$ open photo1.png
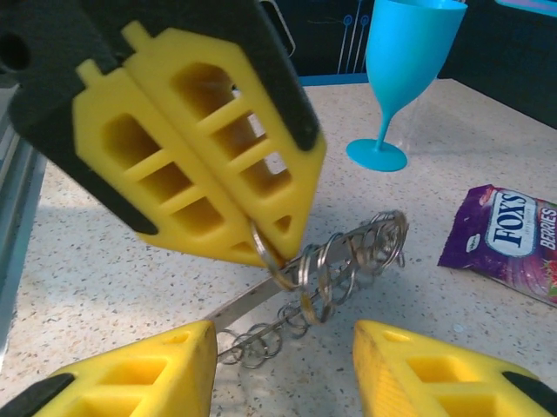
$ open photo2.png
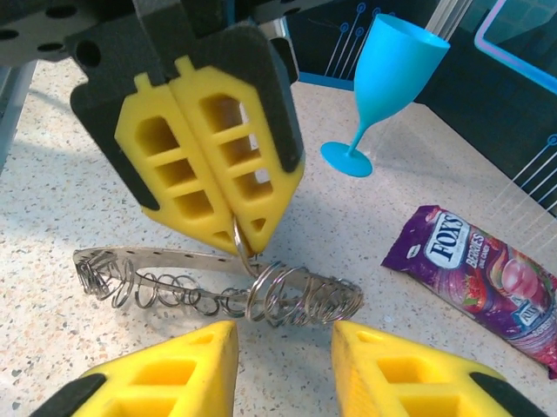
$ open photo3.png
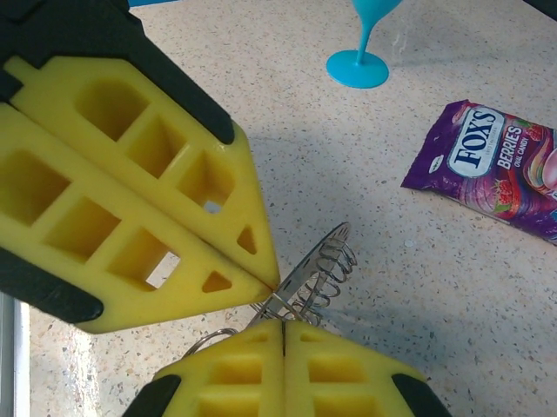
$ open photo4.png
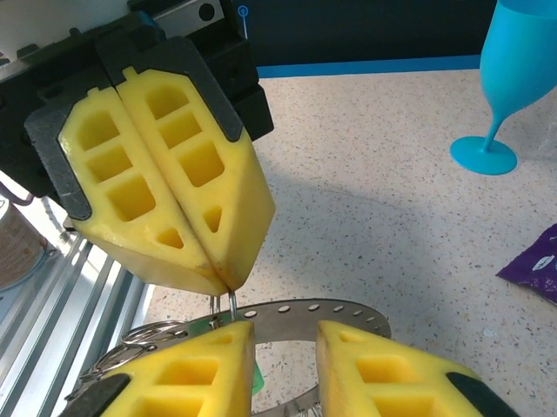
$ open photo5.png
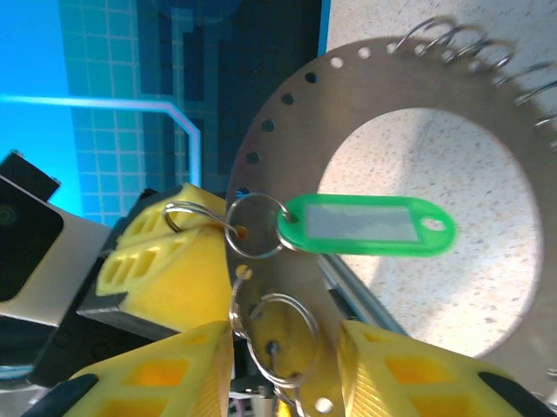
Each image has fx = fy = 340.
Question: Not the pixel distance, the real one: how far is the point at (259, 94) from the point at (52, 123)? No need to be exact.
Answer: about 0.35 m

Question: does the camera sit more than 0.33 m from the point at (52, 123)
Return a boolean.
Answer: true

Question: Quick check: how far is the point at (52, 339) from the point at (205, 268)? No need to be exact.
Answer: about 0.08 m

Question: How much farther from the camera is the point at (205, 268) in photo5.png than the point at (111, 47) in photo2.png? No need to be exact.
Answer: 0.02 m

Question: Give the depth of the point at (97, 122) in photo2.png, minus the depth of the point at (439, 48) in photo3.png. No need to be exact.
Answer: -0.36 m

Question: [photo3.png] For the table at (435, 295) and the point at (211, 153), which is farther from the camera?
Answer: the table at (435, 295)

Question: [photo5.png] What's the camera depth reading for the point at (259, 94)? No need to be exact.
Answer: about 0.61 m

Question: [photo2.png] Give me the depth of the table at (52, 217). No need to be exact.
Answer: about 0.25 m

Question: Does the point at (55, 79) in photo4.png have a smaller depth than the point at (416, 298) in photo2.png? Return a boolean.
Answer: true

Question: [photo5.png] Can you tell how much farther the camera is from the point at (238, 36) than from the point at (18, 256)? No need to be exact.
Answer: about 0.44 m

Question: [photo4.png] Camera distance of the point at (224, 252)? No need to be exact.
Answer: about 0.08 m

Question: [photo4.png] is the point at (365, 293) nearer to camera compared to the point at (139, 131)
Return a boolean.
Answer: false

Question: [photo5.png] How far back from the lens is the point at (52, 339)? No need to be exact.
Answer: about 0.13 m

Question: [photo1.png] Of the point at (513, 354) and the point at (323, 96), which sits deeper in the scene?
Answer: the point at (323, 96)

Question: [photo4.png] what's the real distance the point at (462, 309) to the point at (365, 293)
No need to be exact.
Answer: about 0.08 m

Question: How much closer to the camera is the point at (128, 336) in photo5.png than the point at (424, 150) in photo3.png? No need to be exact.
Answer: 0.19 m

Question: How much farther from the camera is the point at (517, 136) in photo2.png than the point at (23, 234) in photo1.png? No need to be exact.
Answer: 0.31 m

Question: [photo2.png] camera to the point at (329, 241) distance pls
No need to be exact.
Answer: about 0.33 m

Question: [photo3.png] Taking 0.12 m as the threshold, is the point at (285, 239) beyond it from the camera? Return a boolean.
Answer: true

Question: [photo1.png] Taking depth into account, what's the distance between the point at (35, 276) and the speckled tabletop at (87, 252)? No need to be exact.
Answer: about 0.04 m

